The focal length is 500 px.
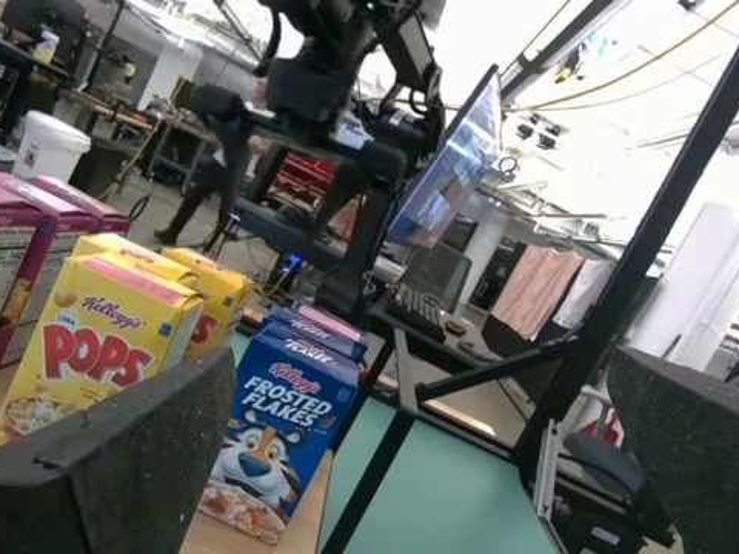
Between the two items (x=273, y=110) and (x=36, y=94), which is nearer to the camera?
(x=273, y=110)

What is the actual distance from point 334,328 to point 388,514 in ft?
0.740

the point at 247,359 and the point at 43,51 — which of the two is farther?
the point at 43,51

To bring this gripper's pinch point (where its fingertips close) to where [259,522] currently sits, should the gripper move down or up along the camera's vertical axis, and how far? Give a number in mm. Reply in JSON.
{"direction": "down", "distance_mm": 130}

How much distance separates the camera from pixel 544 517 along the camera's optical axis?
649 mm

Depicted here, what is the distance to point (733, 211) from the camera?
3259mm

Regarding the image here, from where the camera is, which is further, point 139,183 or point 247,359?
point 139,183

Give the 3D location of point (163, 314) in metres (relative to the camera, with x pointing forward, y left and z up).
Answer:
(0.284, 0.116, -0.021)

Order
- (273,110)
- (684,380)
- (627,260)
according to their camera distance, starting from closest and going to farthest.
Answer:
1. (684,380)
2. (273,110)
3. (627,260)

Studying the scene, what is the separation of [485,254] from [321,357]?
3.992 m

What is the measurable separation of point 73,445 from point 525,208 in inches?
166.59

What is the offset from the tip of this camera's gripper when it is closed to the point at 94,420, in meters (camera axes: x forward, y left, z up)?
(-0.038, 0.051, 0.000)

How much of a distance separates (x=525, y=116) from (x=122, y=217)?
3995mm

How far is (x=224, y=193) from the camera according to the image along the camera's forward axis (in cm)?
43.7

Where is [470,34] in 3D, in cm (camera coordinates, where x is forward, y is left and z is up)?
(359.2, -73.2, 175.6)

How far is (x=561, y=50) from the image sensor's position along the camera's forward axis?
3.091 metres

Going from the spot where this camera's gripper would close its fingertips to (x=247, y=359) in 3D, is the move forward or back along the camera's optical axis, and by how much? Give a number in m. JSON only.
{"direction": "forward", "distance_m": 0.186}

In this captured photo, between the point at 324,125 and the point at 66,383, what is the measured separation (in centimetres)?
26.5

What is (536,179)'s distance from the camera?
13.290ft

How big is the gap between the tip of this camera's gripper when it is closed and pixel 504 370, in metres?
0.662

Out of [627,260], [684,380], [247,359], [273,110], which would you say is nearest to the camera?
[684,380]

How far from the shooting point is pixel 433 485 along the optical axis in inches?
23.02

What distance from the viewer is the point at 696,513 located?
8.0 cm

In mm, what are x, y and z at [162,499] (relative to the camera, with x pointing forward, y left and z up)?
(79, 33, -35)

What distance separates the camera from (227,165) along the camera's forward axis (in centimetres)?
42.6

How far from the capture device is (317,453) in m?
0.300

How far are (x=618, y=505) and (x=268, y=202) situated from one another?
0.981 meters
